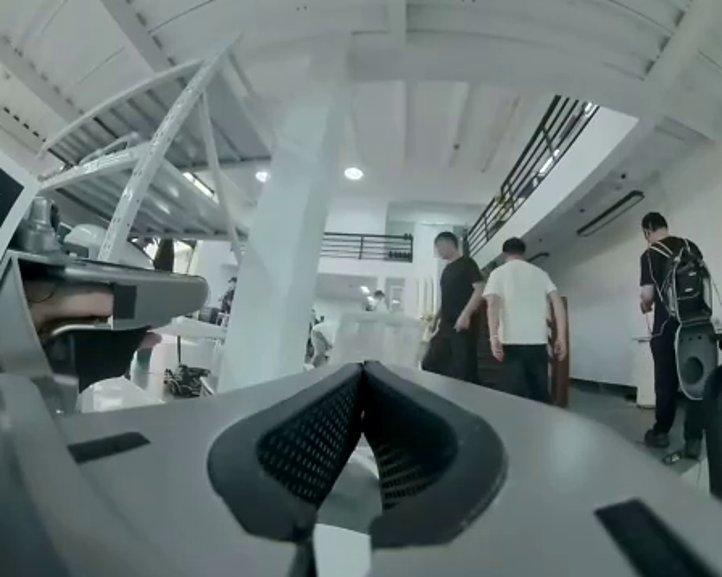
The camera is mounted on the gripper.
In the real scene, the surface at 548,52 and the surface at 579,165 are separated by sixty inches, point to point.
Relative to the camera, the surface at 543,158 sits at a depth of one hundred fourteen inches.
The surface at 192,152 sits forty inches from the camera.
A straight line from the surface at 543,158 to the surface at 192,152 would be one hundred seventy-four inches long.
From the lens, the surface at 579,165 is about seventy-four inches away.
